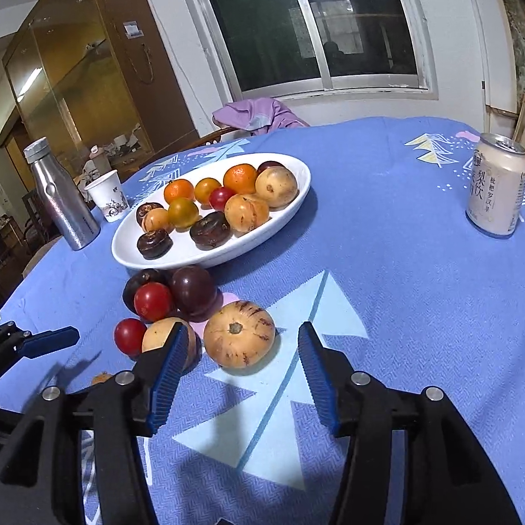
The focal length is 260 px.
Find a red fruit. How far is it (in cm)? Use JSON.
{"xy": [153, 302], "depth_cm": 18.2}
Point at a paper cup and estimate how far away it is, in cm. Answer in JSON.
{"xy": [106, 193], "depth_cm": 42.1}
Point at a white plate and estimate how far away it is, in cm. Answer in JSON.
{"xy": [125, 239], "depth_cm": 31.9}
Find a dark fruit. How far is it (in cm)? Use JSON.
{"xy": [153, 245], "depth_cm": 27.8}
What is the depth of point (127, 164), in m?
1.21
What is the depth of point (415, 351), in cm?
13.5
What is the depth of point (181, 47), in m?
1.09
